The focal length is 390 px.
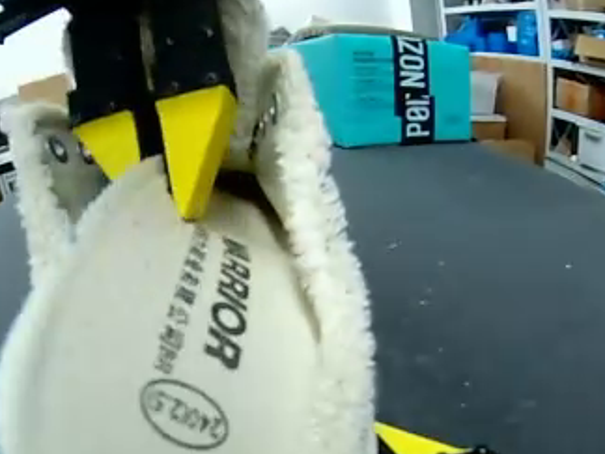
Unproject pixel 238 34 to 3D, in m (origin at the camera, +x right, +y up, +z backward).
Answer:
(-0.017, 0.061, -0.111)

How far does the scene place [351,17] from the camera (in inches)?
136.90

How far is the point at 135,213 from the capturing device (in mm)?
86

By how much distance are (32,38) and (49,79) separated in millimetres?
1661

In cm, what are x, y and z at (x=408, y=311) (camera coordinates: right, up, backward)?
(4.8, -3.6, -16.8)

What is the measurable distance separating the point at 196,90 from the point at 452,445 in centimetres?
12.7

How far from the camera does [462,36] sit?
3076 mm

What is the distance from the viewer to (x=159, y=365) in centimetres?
6.1

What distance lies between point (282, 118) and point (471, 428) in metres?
0.11

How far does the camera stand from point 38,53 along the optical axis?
243.0 centimetres

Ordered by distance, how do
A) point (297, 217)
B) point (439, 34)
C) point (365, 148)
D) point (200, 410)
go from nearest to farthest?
1. point (200, 410)
2. point (297, 217)
3. point (365, 148)
4. point (439, 34)

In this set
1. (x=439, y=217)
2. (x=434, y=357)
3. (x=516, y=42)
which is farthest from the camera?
(x=516, y=42)

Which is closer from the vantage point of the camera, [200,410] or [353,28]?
[200,410]

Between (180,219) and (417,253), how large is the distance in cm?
15.6

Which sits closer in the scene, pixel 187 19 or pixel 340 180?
pixel 187 19

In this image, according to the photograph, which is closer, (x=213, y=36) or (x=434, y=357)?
(x=213, y=36)

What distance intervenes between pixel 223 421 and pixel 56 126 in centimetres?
10.5

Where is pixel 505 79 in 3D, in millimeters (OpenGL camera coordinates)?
(1240, 903, -2013)

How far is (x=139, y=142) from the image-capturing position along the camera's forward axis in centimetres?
10.4

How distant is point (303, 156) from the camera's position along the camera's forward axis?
0.345 ft

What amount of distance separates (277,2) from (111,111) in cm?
367.0

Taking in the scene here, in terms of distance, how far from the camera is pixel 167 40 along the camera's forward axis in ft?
0.33

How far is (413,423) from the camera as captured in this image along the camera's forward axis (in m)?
0.11
